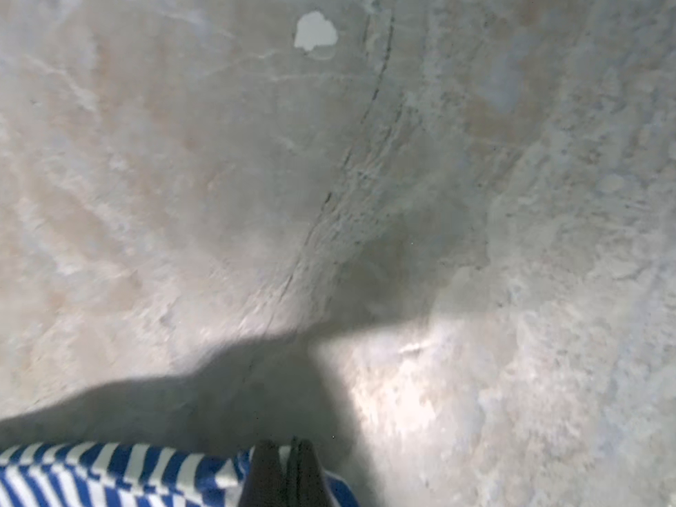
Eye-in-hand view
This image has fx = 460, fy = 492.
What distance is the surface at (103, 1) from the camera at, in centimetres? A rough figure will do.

9 cm

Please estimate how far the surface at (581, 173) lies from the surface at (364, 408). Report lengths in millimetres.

70 mm

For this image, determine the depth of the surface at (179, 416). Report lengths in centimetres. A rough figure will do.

13 cm

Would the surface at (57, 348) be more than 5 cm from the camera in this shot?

Yes

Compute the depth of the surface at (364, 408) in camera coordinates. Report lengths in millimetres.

122 mm

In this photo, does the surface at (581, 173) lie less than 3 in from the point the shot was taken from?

No

